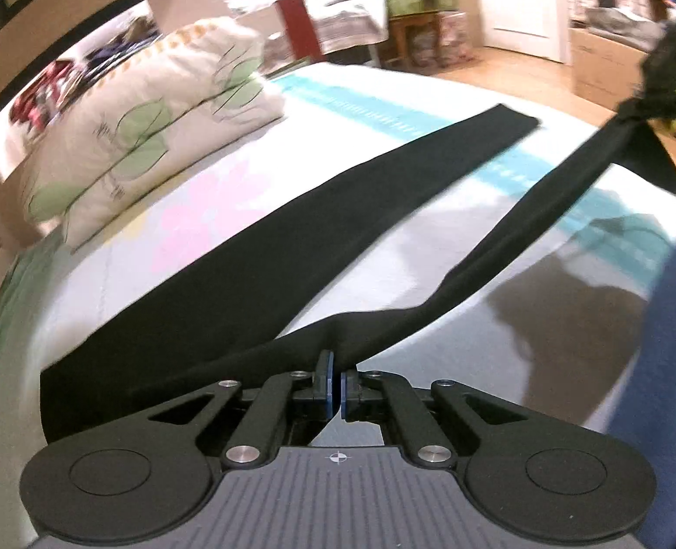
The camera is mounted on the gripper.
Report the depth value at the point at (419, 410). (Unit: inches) 3.0 in
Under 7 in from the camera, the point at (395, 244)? no
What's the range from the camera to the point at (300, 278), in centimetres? 31.4 cm
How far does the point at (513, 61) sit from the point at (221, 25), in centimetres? 186.8 cm
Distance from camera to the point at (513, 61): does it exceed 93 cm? yes
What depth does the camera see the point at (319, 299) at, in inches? 11.7 in
